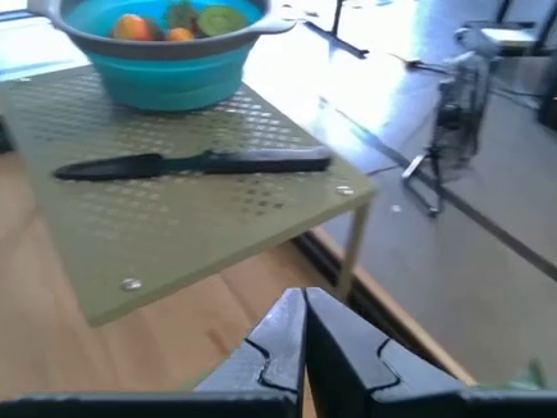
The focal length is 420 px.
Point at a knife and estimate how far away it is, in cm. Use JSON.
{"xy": [263, 160], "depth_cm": 33.1}
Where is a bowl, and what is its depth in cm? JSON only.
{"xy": [163, 76], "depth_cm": 33.4}
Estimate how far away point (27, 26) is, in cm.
299.2
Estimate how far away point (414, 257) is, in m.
1.65
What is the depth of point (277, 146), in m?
0.36
